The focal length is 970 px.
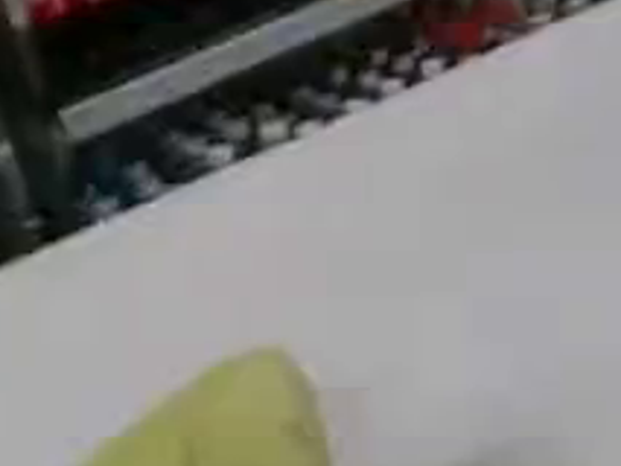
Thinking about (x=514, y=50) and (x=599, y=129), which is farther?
(x=514, y=50)

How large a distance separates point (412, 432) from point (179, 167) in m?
0.96

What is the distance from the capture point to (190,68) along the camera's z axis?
1.16 meters

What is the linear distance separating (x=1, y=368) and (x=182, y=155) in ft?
2.72

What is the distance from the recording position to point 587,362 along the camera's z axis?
385mm

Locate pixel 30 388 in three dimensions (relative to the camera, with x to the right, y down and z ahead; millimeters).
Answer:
(-135, 75, 450)

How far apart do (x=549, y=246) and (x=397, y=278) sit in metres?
0.07

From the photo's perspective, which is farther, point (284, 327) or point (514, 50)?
point (514, 50)

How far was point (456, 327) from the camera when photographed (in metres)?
0.43

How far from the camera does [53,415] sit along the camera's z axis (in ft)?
1.39

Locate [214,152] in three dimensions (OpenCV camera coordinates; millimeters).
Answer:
(-124, -99, 1224)

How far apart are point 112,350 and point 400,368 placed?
0.15 m

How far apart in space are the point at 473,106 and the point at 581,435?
355mm

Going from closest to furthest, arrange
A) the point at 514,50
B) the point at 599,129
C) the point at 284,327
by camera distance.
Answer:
the point at 284,327 → the point at 599,129 → the point at 514,50

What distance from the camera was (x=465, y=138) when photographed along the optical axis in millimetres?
620

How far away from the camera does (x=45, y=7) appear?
106.7 centimetres

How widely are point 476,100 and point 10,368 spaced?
0.37 metres

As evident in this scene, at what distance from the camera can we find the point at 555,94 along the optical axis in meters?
0.66

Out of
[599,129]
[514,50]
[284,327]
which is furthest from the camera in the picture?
[514,50]

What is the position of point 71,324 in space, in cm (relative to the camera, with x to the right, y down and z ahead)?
(-12.7, 4.9, 50.0)

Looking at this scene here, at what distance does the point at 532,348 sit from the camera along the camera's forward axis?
40.1cm

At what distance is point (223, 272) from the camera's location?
20.48 inches
